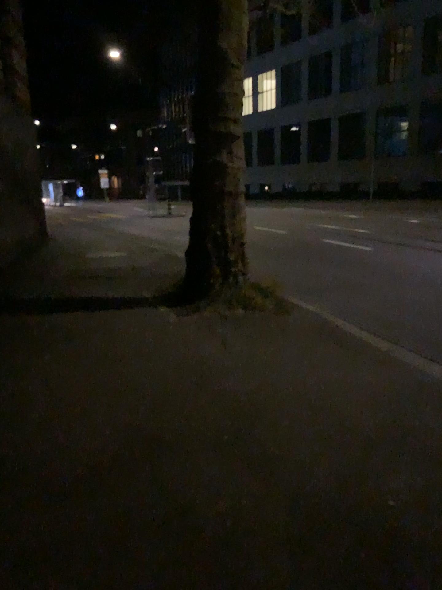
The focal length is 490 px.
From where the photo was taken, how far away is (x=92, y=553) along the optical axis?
207 cm

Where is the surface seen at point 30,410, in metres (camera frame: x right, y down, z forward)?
(-1.32, 0.84, 3.42)

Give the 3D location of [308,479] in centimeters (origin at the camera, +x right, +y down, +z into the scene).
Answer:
(47, 102, 263)

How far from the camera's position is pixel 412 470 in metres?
2.73

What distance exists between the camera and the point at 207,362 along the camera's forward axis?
4402mm

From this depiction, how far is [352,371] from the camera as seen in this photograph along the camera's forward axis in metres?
4.26

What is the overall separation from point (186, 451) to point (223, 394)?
87 centimetres

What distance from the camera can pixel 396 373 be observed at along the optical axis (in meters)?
4.24

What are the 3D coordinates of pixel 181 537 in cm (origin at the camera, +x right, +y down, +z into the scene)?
(-17, 109, 217)

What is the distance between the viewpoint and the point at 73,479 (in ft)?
8.54

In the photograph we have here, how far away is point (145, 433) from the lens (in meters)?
3.12

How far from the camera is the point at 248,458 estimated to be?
284cm

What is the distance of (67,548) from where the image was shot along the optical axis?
2.10 metres

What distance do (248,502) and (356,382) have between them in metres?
1.88

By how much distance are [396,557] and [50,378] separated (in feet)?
9.46

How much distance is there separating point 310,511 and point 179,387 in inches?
66.4

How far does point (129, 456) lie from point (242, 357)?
6.14ft
